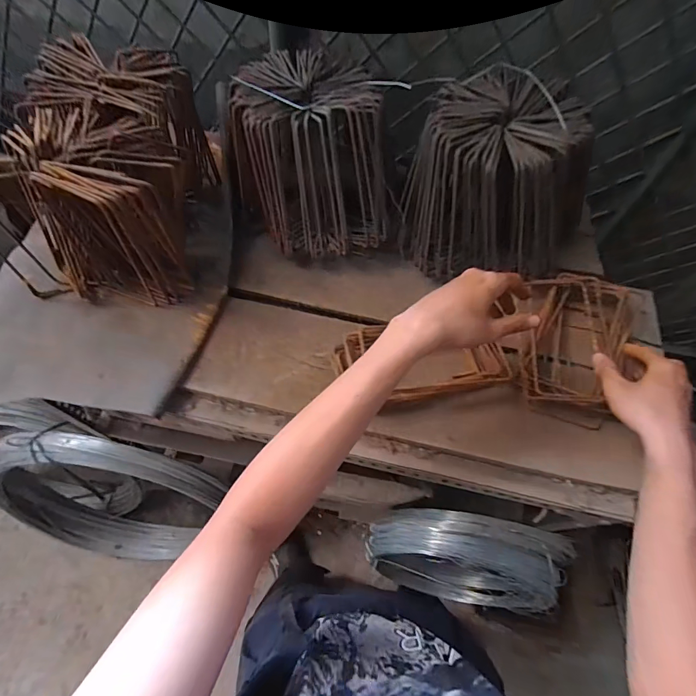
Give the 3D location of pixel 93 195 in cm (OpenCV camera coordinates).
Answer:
(-27.2, -16.3, 40.2)

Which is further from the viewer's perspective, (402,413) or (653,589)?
(402,413)

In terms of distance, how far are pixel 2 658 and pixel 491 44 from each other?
208.9 centimetres

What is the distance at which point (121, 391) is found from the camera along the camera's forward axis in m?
0.51

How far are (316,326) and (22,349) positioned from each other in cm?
40.8

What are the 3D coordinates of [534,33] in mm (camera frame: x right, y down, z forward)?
(337, -570, 679)

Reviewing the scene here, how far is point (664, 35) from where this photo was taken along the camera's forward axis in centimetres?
64.0

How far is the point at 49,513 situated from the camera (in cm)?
116.7

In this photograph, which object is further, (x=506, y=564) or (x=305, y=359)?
(x=506, y=564)

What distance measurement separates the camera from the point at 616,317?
1.738 ft

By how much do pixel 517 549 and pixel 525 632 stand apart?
72.5cm

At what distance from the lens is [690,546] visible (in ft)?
1.03

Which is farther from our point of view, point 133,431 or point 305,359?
point 133,431

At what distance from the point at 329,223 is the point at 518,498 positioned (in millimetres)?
464

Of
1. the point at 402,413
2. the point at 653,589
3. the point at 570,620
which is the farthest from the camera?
the point at 570,620

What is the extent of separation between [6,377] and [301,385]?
15.89 inches

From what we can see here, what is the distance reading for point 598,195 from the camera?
0.89 meters

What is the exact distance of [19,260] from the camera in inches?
21.52

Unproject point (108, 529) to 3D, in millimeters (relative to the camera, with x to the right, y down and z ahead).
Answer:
(-806, 611, 1266)

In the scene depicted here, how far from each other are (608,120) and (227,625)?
104.4cm

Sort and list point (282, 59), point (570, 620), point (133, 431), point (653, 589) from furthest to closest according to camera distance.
point (570, 620) > point (133, 431) > point (282, 59) > point (653, 589)

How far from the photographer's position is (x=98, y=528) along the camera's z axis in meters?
1.25

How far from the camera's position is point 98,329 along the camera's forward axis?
21.79 inches
